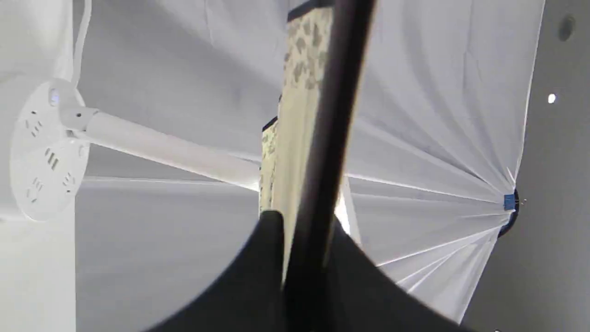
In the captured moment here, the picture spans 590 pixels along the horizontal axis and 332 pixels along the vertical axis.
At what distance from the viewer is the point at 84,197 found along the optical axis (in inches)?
48.69

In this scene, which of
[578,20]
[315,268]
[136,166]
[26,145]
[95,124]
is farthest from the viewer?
[578,20]

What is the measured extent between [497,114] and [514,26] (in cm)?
27.5

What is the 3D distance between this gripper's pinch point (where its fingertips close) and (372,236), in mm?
1302

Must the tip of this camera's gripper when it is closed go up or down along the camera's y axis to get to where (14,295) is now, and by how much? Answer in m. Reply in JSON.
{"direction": "down", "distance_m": 0.126}

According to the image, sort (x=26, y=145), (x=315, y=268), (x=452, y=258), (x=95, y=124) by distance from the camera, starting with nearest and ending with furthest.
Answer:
1. (x=315, y=268)
2. (x=26, y=145)
3. (x=95, y=124)
4. (x=452, y=258)

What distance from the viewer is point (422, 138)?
134.7cm

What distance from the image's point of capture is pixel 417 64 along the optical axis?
130.8 centimetres

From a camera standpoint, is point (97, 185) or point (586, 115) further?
point (586, 115)

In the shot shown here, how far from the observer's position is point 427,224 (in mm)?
1386

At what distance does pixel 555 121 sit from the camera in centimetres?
230.9

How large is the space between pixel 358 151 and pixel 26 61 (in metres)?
1.03

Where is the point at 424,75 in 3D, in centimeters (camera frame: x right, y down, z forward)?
(42.4, -20.9, 131.8)

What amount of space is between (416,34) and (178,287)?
3.614 feet

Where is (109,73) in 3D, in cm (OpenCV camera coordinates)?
(-52.4, -19.8, 121.4)

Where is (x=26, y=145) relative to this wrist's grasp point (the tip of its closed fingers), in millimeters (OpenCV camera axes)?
(-235, -26, 249)

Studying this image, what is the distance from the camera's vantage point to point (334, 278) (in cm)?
8.1

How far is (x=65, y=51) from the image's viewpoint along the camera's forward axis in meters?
0.48

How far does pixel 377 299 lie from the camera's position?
0.07 metres

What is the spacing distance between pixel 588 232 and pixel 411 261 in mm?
1627

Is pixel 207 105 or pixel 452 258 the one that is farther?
pixel 452 258

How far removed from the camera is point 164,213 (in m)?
1.29

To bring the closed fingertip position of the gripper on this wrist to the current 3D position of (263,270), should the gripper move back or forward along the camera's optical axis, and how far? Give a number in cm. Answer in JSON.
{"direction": "back", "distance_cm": 3.8}

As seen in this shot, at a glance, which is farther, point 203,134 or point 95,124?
point 203,134

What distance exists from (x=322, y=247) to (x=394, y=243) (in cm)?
136.7

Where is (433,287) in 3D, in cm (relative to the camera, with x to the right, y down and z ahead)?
(51.1, 52.0, 149.2)

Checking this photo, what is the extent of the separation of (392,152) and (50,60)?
107.3cm
